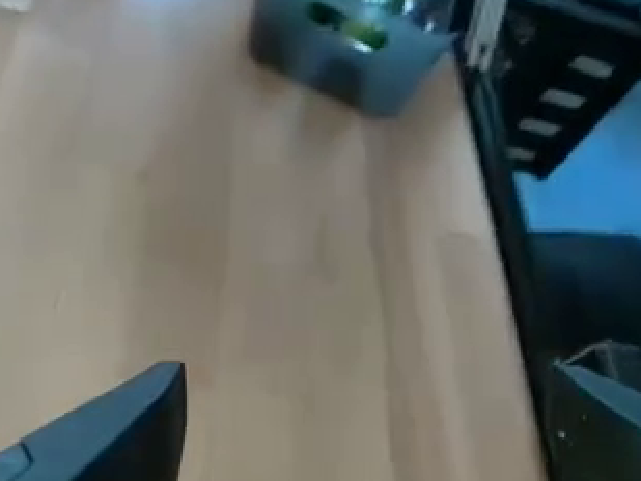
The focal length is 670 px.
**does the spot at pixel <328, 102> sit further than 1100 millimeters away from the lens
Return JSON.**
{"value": false}

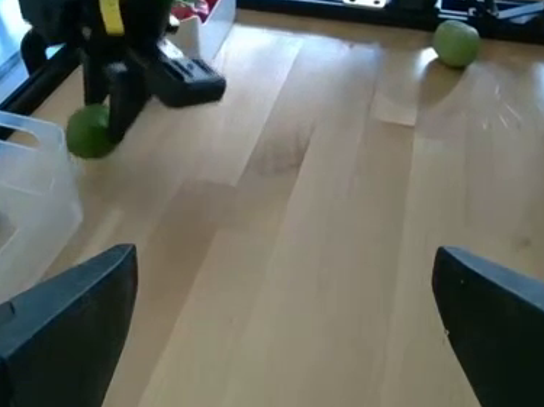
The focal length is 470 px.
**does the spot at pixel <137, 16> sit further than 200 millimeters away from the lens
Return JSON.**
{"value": true}

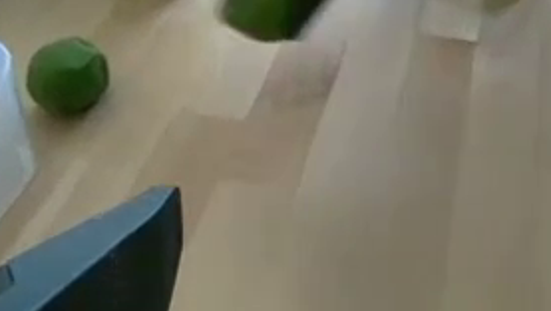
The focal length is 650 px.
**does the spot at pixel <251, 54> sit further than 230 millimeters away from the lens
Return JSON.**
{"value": true}

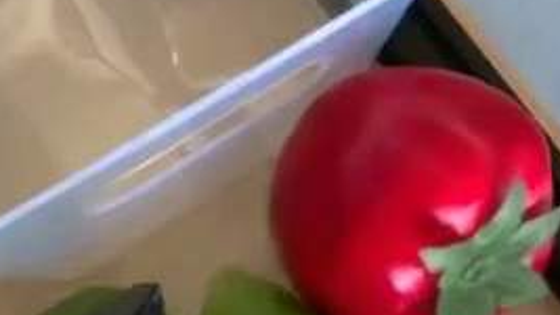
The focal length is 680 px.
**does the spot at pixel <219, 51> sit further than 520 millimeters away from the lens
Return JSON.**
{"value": false}

